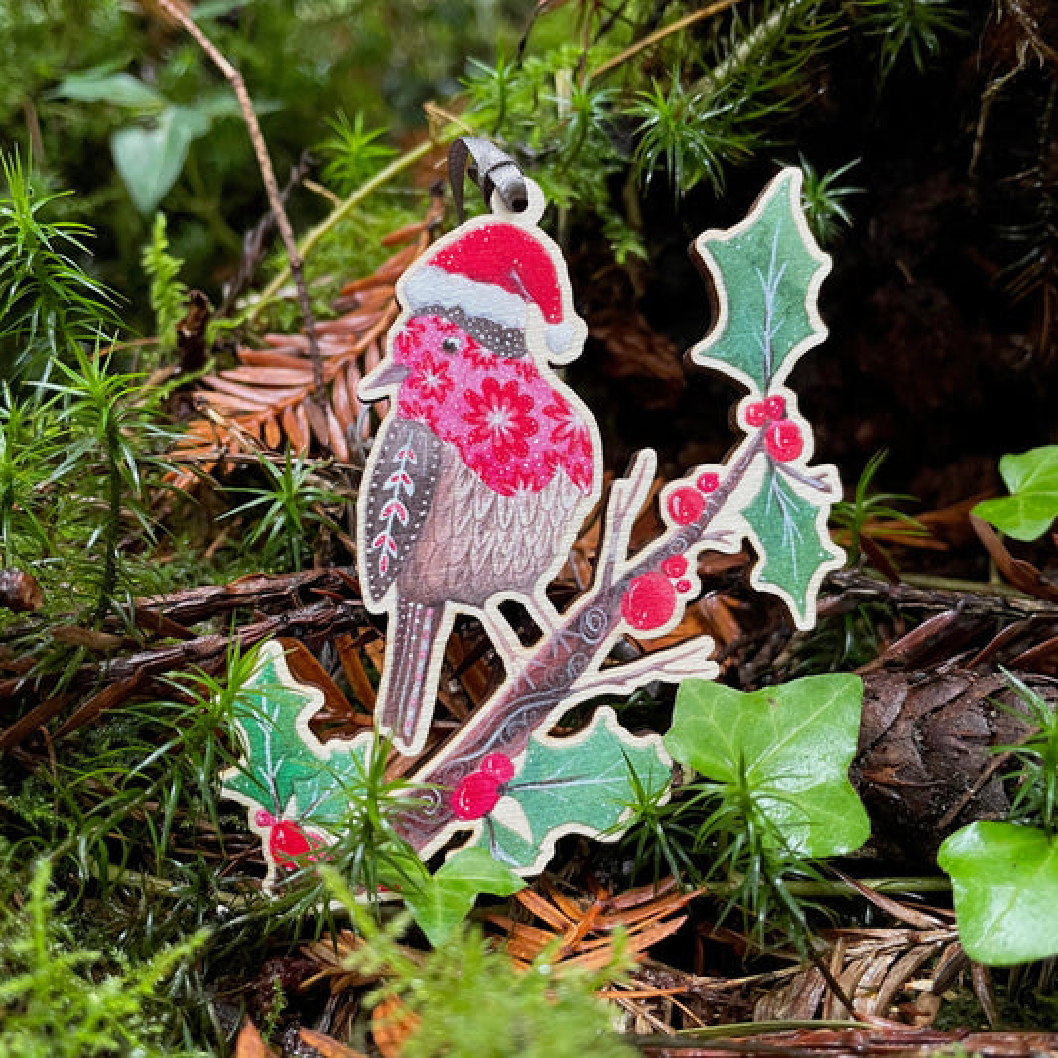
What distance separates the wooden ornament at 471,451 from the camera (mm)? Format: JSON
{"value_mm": 240}
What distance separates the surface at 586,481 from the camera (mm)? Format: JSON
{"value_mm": 242}
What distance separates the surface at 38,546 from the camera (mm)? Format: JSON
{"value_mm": 240}
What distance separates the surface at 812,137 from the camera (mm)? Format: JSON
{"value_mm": 286}
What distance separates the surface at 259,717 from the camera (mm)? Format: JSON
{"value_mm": 228}
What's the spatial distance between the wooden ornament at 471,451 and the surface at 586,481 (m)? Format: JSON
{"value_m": 0.017}
